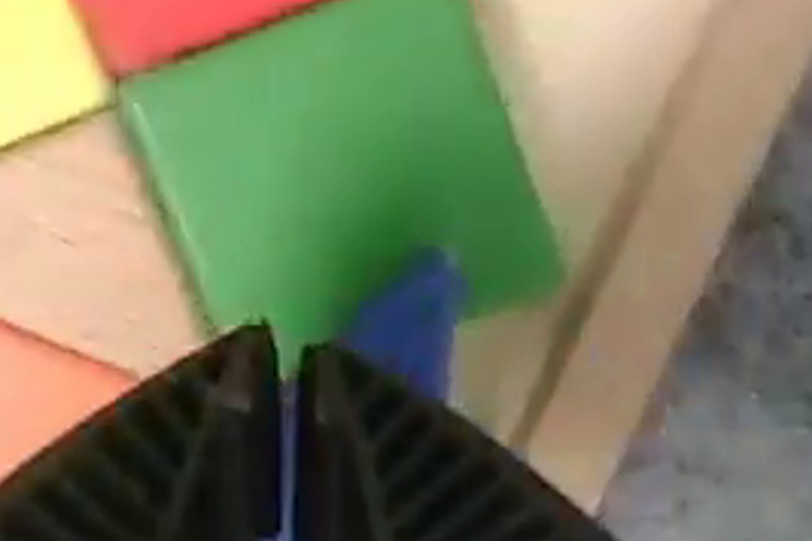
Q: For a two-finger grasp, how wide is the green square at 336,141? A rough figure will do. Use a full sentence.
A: To fit around the green square at 336,141, the fingers should spread 4 centimetres.
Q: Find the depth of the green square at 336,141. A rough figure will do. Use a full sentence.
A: From the lens, the green square at 336,141 is about 14 centimetres away.
